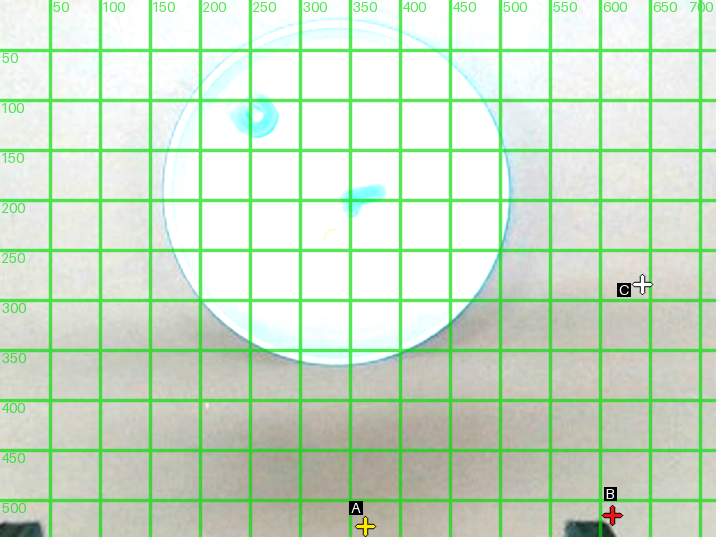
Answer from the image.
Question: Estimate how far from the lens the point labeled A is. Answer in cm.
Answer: Roughly 55.6 centimetres.

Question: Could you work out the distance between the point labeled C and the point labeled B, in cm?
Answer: Roughly 14.5 centimetres.

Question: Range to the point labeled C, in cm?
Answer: Roughly 53.4 centimetres.

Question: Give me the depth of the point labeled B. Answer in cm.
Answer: Roughly 55.3 centimetres.

